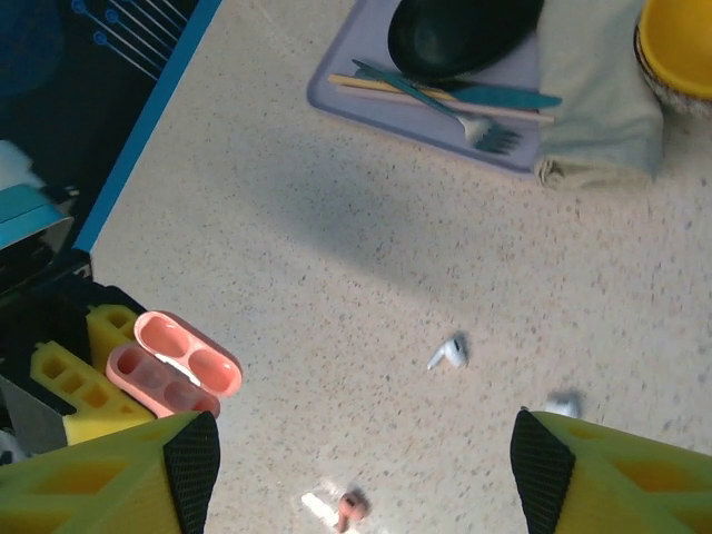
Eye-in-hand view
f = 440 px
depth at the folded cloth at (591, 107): 32cm
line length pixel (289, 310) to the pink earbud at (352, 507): 19cm
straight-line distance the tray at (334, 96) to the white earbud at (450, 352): 31cm
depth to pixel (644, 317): 29cm
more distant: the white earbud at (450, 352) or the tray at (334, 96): The tray
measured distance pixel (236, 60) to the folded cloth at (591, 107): 48cm
